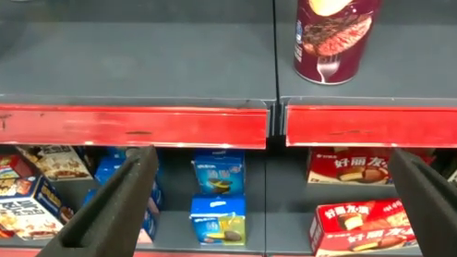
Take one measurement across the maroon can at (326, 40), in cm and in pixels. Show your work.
True size: about 6.2 cm
Endpoints: (296, 39), (366, 42)
Apparent size = sqrt((366 - 296)^2 + (42 - 39)^2) = 70 px
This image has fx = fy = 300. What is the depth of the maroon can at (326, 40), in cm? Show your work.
Depth = focal length * true size / apparent size = 300 * 6.2 / 70 = 26.6 cm
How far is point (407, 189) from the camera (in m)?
0.113
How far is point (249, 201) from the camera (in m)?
0.643
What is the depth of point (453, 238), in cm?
8.5
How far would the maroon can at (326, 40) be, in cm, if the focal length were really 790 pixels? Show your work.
Depth = focal length * true size / apparent size = 790 * 6.2 / 70 = 70.0 cm
